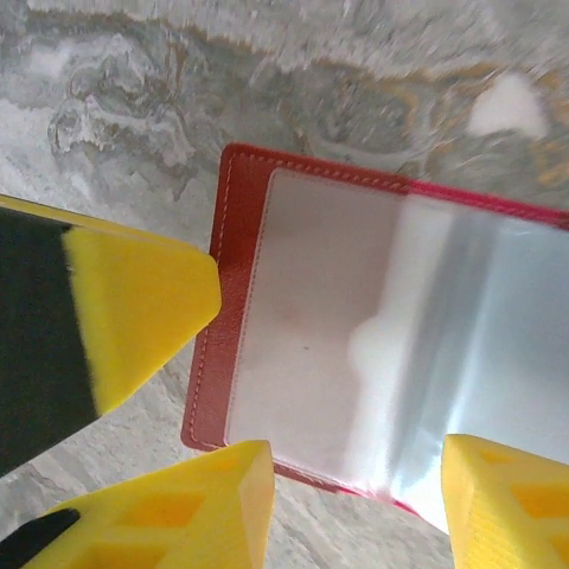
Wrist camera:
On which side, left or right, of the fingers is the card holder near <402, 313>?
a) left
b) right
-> b
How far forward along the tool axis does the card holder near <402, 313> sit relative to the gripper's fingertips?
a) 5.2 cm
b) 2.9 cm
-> a
